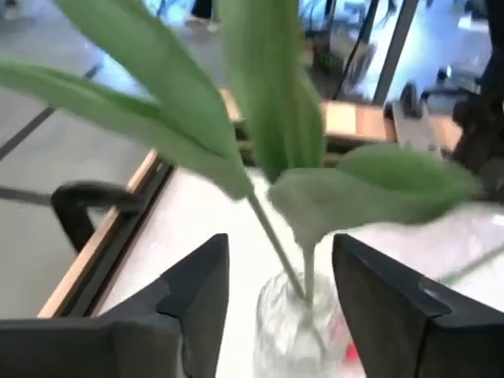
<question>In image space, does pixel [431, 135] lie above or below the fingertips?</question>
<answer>Above.</answer>
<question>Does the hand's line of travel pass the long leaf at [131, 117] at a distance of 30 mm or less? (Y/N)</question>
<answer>N.</answer>
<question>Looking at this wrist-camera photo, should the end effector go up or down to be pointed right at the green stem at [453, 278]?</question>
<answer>Down.</answer>
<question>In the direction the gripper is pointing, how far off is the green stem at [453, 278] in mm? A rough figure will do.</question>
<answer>About 180 mm.</answer>
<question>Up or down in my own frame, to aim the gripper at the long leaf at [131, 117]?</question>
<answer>Up.</answer>
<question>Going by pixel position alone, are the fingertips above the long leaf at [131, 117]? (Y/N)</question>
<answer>N.</answer>
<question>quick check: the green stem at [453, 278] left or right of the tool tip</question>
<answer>Right.</answer>
